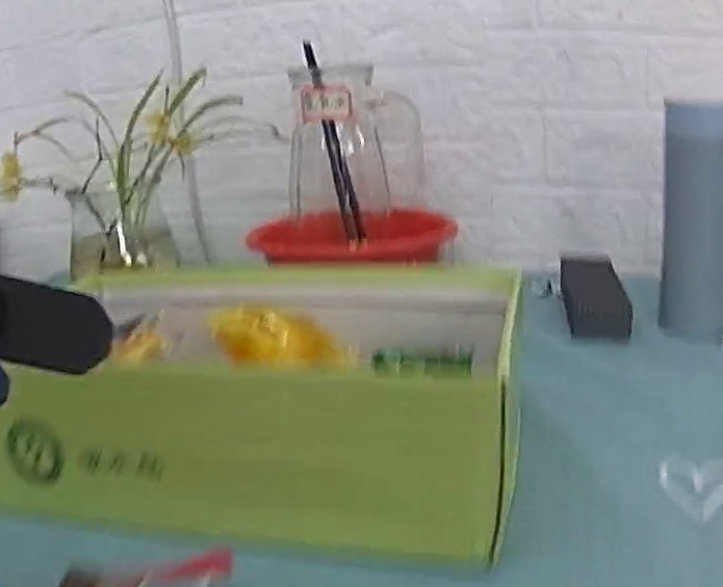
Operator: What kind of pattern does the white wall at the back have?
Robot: A raised brick pattern
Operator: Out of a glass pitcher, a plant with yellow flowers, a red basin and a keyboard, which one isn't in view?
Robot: Keyboard
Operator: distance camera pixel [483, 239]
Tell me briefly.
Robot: Maybe 78.0cm.
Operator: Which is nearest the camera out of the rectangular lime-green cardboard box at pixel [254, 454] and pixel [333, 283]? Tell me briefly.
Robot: Going with the rectangular lime-green cardboard box at pixel [254, 454].
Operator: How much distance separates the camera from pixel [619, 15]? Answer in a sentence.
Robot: It's 67.9cm away.
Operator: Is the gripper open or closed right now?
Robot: I can't tell, because only one dark rounded piece shows clearly at the left edge.
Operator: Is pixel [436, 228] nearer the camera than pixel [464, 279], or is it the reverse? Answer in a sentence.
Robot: I'd say pixel [464, 279].
